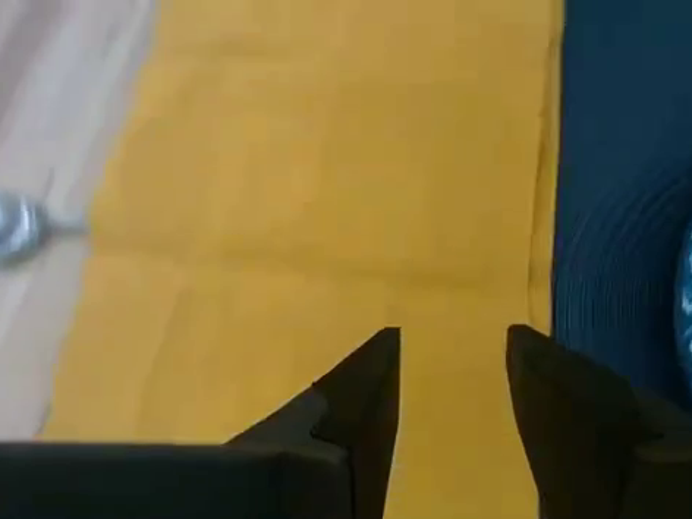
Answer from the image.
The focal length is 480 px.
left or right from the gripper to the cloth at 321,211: left
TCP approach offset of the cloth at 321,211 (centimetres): 13.3
